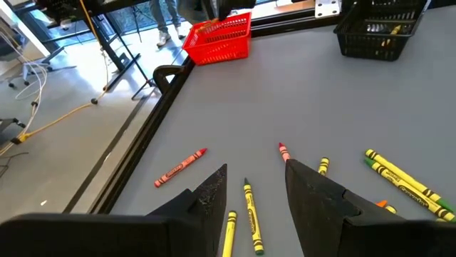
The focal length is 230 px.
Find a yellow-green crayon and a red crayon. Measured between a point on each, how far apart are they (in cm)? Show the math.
Yellow-green crayon: pixel (371, 153), depth ≈ 26.8 cm
Red crayon: pixel (194, 157), depth ≈ 34.4 cm
Offset across the image ≈ 21.9 cm
Depth offset = 34.4 − 26.8 = 7.6 cm
Straight-line distance = √(offset across the image² + depth offset²) = √(21.9² + 7.6²) = 23.2 cm
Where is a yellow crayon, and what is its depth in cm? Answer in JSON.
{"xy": [247, 185], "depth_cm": 28.5}
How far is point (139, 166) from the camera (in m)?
0.37
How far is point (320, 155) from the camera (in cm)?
29.3
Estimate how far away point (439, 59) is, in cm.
34.8
